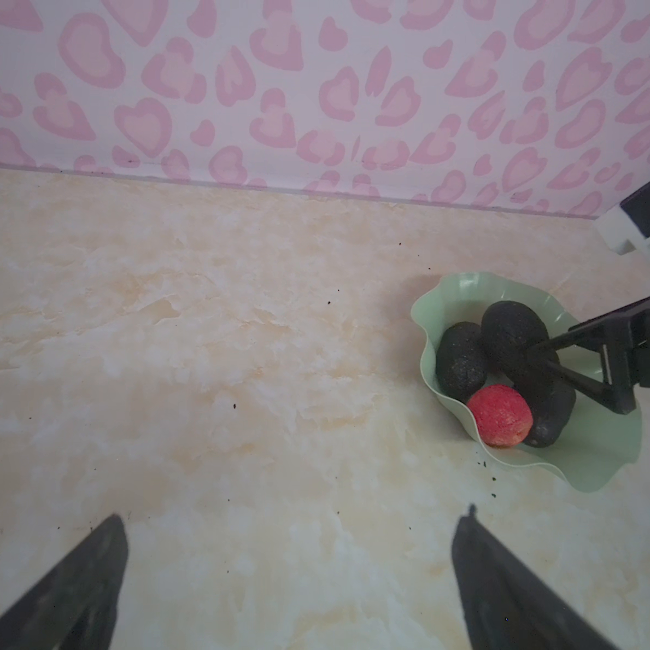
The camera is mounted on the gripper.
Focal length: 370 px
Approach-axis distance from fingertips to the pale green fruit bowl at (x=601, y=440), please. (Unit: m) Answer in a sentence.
The along-axis distance from the fingertips to the pale green fruit bowl at (x=601, y=440) works out to 0.202 m.

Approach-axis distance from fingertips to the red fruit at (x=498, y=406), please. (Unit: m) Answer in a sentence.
The along-axis distance from the fingertips to the red fruit at (x=498, y=406) works out to 0.208 m.

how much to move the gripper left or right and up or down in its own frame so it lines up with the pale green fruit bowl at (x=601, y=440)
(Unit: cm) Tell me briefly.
Shift 30.1 cm right and 15.9 cm down.

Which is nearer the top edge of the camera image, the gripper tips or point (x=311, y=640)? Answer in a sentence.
The gripper tips are closer to the top edge than point (x=311, y=640).

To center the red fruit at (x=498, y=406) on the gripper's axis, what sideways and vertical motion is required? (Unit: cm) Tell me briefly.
Move the gripper 19.8 cm right and 12.5 cm down.

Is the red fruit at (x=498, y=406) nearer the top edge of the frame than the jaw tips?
Yes.

